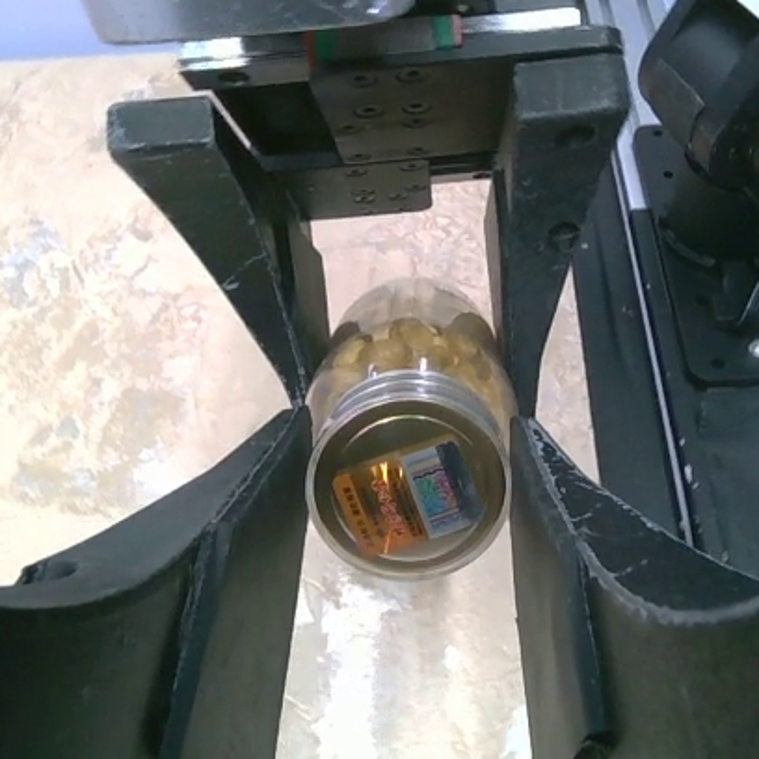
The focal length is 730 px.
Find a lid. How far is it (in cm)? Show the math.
Location: (408, 475)
Edges: (408, 371), (408, 577)
Apparent span = 577 − 371 = 206 px
Physical span ≈ 4.2 cm
Distance = focal length × physical span ÷ apparent span = 730 × 4.2 ÷ 206 = 14.9 cm
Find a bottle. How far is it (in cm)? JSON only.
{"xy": [412, 404], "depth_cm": 14.0}
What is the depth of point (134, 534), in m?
0.086
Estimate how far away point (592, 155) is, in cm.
14.8
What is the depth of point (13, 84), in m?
0.576
